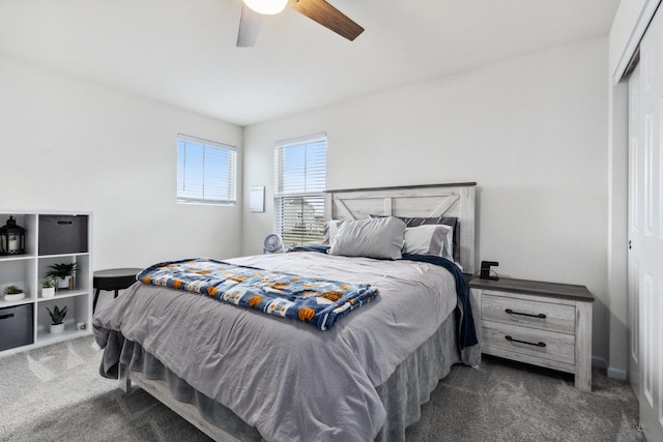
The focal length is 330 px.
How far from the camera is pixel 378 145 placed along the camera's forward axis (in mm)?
3607

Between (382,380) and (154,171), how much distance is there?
364cm

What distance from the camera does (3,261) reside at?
2.83 metres

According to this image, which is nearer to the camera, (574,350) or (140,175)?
(574,350)

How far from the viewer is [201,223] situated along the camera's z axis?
14.3 feet

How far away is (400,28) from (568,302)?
221cm

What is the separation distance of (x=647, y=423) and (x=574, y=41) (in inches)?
102

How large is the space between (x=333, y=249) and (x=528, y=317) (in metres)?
1.58

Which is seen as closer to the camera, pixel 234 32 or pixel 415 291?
pixel 415 291

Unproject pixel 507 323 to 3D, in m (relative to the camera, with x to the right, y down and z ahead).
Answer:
(1.26, 0.74, 2.37)

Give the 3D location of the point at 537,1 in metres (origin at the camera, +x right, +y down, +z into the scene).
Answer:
(1.31, -1.40, 2.10)

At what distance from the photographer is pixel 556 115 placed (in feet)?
8.61

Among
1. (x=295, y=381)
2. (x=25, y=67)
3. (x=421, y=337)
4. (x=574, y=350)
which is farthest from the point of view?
(x=25, y=67)

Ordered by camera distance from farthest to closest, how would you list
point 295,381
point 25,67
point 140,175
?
point 140,175 → point 25,67 → point 295,381

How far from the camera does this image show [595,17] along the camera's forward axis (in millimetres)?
2252

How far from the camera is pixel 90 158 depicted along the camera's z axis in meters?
3.33

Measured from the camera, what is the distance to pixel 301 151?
4.30 meters

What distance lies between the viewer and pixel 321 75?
124 inches

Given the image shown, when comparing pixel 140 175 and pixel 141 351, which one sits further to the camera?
pixel 140 175

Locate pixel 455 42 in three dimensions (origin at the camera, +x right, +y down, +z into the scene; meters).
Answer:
(0.97, -1.39, 2.57)

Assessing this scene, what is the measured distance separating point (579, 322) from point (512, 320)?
388 mm

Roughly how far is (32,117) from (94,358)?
221cm

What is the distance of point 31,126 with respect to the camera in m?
2.95
